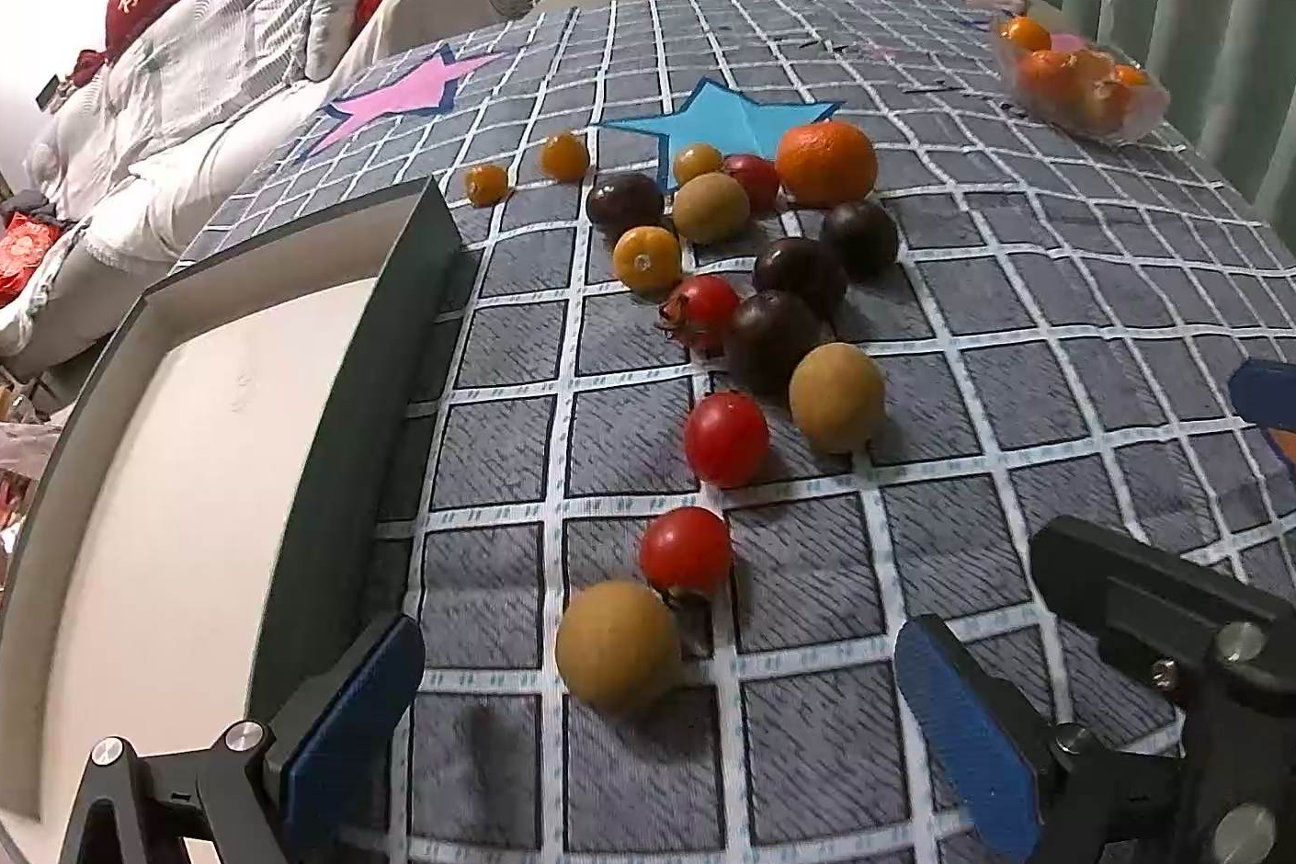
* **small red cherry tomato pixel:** column 685, row 550
